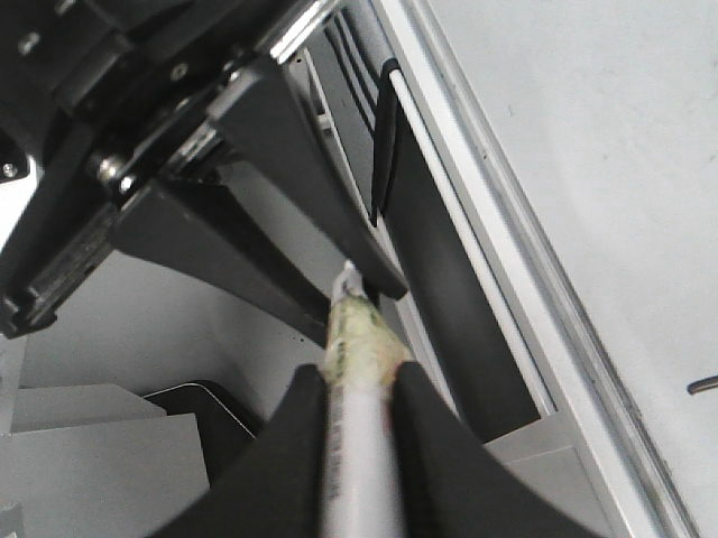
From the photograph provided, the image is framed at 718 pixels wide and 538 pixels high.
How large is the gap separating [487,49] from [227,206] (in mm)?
188

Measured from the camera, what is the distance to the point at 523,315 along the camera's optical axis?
1.048 feet

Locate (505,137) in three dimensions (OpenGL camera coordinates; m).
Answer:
(0.075, 0.063, -0.289)

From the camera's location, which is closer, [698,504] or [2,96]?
[2,96]

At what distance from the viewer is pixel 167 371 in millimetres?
1071

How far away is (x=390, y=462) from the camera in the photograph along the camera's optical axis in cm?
8.6

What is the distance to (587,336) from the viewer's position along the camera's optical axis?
26.0 cm

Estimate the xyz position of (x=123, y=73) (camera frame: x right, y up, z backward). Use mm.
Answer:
(-57, 44, -132)

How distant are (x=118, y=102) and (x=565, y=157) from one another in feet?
0.591

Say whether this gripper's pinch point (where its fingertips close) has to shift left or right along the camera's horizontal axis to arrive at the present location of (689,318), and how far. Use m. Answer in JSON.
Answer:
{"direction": "right", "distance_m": 0.113}

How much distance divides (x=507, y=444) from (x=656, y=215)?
270 mm

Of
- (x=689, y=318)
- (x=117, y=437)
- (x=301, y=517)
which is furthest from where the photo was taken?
(x=117, y=437)

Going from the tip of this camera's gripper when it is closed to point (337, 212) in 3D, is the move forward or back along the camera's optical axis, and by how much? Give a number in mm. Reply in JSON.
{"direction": "forward", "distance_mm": 29}

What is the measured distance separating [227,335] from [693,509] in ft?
3.243

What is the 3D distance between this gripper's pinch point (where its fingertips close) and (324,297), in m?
0.047

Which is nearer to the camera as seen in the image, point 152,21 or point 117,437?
point 152,21

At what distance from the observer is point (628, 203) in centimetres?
20.7

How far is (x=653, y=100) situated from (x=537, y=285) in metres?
0.150

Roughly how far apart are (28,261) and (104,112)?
54 millimetres

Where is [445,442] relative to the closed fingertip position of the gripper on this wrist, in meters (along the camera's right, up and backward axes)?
(0.012, 0.005, 0.036)

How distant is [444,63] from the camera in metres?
0.339

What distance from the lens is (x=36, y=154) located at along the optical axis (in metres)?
0.146

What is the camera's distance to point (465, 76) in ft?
1.062

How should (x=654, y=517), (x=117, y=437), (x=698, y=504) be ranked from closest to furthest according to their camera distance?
1. (x=698, y=504)
2. (x=654, y=517)
3. (x=117, y=437)

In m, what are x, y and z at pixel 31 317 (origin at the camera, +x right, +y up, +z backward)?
(-0.102, -0.019, -0.170)

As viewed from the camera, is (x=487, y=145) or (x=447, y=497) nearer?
(x=447, y=497)

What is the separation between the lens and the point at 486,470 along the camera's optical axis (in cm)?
7.4
